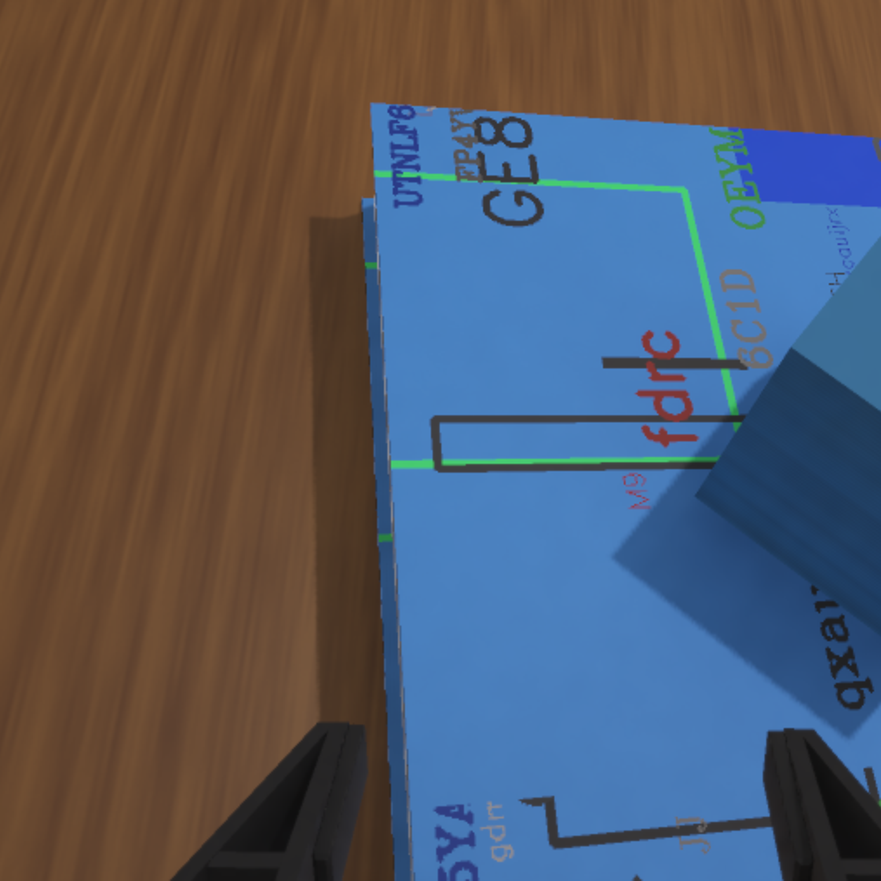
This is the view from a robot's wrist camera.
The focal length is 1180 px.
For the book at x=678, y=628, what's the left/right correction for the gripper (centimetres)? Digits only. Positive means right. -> 1.4
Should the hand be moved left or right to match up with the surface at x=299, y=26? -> left
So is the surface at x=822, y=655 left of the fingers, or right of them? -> right
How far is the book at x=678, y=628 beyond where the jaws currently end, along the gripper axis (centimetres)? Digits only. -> 4.4
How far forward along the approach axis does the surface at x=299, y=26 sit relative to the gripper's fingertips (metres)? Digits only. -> 0.153
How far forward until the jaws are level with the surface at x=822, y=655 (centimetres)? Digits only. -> 4.4
